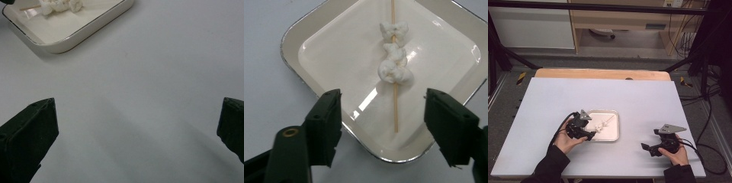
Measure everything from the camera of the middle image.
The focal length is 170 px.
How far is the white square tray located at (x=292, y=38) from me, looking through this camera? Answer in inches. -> 6 inches
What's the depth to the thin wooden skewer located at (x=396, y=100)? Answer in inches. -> 5 inches
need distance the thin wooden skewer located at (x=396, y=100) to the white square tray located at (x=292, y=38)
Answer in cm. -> 11 centimetres
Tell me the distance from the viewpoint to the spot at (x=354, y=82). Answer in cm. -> 15 centimetres
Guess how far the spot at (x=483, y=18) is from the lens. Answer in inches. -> 7 inches
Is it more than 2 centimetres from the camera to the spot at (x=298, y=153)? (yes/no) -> yes
